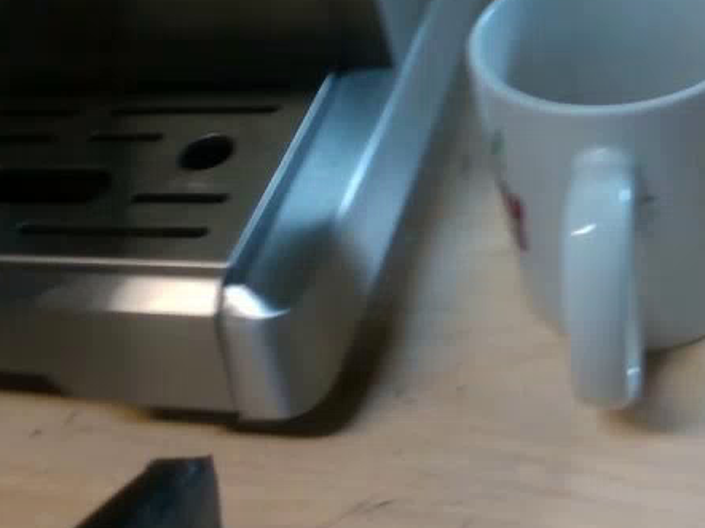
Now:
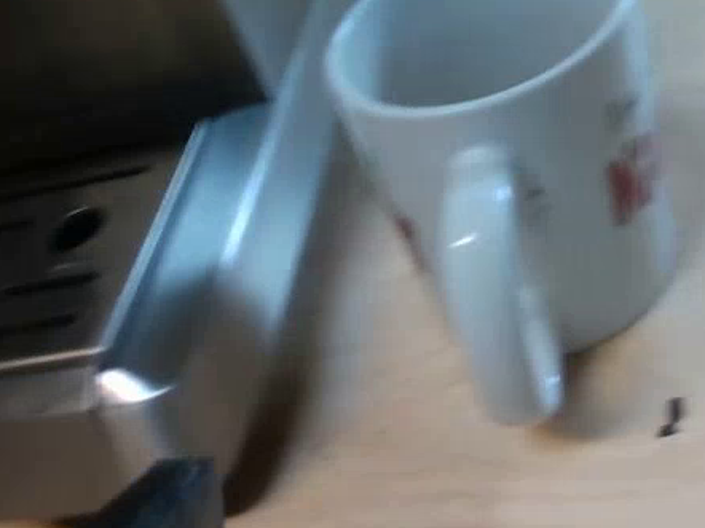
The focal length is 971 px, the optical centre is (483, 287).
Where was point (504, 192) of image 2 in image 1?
[625, 194]
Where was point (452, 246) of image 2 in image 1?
[572, 234]
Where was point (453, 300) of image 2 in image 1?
[564, 283]
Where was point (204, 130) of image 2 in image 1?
[331, 83]
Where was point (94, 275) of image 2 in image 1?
[224, 197]
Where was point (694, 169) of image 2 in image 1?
out of view
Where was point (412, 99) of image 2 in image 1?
[543, 89]
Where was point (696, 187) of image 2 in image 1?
out of view
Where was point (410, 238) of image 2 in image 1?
[519, 219]
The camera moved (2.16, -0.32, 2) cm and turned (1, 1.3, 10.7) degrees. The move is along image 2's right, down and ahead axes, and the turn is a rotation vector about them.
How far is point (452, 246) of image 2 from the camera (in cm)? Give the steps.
In image 1: (572, 234)
Lens distortion: small
Without the rotation = (572, 234) rotated by (-1, -1.3, -10.7) degrees = (540, 237)
Parallax in x = 540 - 452 = 88 px
Pixels from centre = 540 - 483 = 57 px
Depth = (focal length * move right - pixels from centre * move ahead) / parallax = (971 * 2.16 - 57 * 2) / 88 = (2097.36 - 114) / 88 = 1983.36 / 88 = 22.5 cm
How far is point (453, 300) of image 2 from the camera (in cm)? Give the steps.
In image 1: (564, 283)
Lens distortion: small
Without the rotation = (564, 283) rotated by (-1, -1.3, -10.7) degrees = (541, 287)
Parallax in x = 541 - 453 = 88 px
Pixels from centre = 541 - 483 = 58 px
Depth = (focal length * move right - pixels from centre * move ahead) / parallax = (971 * 2.16 - 58 * 2) / 88 = (2097.36 - 116) / 88 = 1981.36 / 88 = 22.5 cm
